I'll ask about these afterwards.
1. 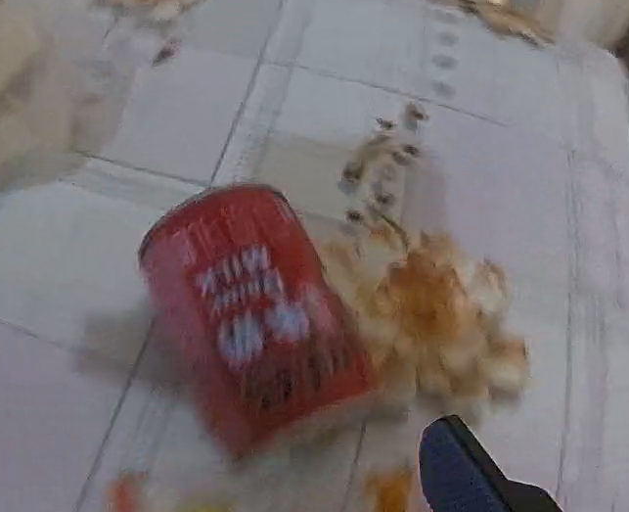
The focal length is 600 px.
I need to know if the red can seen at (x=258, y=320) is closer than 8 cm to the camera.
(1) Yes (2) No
2

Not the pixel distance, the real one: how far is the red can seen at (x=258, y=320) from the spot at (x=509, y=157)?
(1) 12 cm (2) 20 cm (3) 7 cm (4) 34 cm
2

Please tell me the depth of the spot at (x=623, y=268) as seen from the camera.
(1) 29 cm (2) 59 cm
1

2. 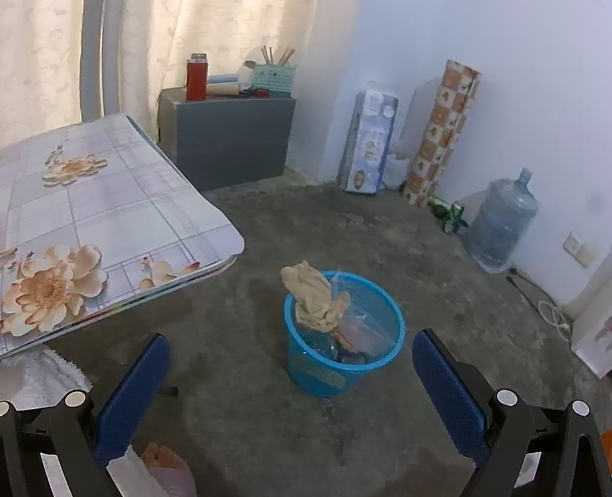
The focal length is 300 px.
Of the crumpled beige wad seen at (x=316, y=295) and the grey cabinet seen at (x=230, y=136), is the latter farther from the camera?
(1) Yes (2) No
1

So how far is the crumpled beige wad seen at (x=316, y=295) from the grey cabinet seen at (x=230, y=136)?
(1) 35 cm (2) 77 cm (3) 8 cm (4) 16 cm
2

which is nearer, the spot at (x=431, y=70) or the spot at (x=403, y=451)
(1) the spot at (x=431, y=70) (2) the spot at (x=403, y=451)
2

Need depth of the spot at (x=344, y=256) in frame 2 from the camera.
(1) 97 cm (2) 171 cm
1

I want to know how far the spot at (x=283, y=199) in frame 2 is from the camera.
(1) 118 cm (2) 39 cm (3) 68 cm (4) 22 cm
1

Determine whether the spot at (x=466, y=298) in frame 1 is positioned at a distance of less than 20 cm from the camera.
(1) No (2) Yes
1

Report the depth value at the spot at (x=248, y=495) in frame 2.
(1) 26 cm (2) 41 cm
2

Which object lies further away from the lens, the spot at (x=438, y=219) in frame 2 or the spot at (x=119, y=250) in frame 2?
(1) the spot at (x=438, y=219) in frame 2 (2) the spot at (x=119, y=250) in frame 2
1

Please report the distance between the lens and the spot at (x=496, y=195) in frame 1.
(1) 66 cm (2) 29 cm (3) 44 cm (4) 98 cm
2

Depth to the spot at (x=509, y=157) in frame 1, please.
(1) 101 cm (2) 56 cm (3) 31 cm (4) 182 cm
3

